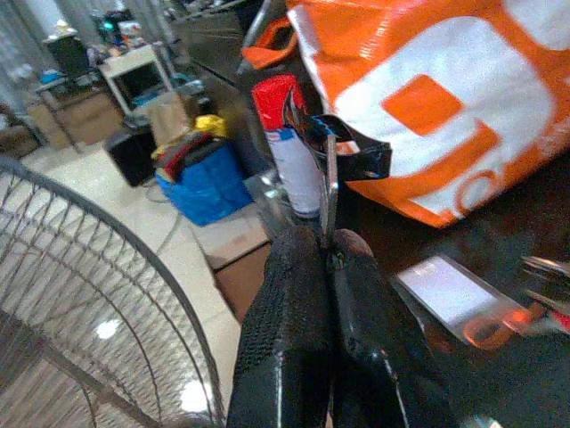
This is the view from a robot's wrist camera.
how far away is the red-capped spray can at (289, 147) from the camera in this shot
approx. 450 mm

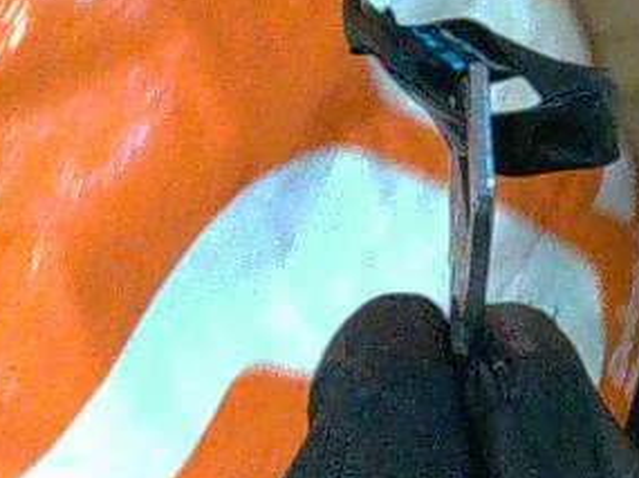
how far away is the surface at (501, 333) from the camera in this shot
approx. 86 mm

